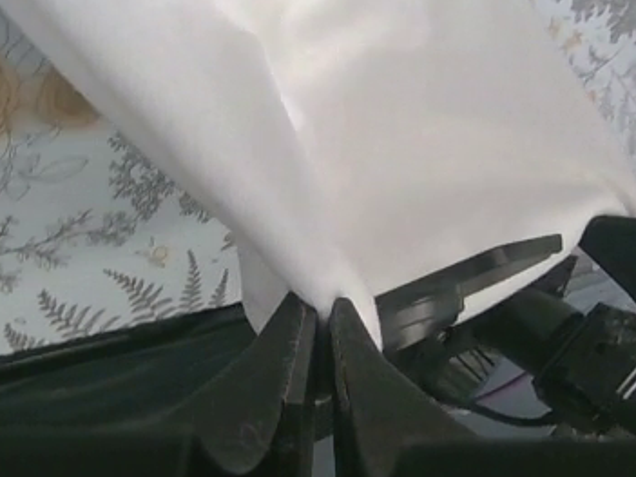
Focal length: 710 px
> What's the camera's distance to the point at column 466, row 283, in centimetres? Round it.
The camera is separated from the point at column 466, row 283 by 22 cm.
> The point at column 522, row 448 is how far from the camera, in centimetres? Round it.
The range from the camera to the point at column 522, row 448 is 3 cm.
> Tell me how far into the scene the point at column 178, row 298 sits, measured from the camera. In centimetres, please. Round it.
The camera is separated from the point at column 178, row 298 by 36 cm.
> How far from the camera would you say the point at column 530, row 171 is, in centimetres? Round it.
The depth of the point at column 530, row 171 is 25 cm.
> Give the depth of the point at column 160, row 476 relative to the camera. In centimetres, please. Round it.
The camera is separated from the point at column 160, row 476 by 3 cm.
